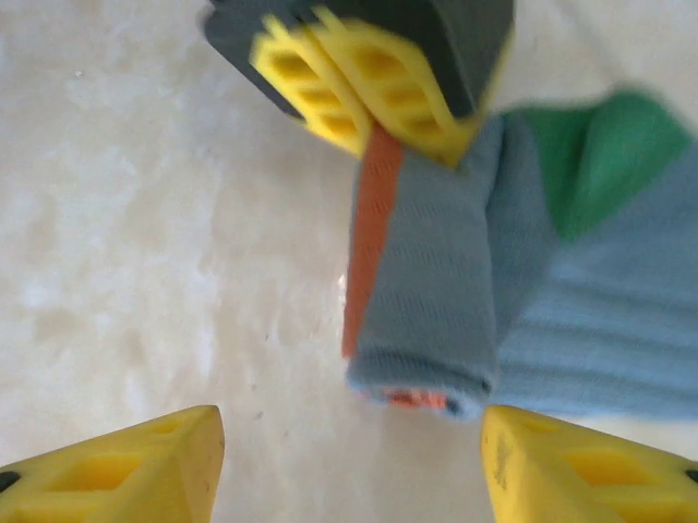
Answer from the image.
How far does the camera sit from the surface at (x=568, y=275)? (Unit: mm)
126 mm
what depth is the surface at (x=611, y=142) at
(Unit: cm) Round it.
13 cm
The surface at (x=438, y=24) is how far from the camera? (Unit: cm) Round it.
7 cm
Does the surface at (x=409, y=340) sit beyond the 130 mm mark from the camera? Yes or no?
no
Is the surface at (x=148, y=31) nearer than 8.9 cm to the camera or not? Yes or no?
no
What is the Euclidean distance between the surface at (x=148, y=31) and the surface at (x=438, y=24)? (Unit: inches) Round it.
6 in
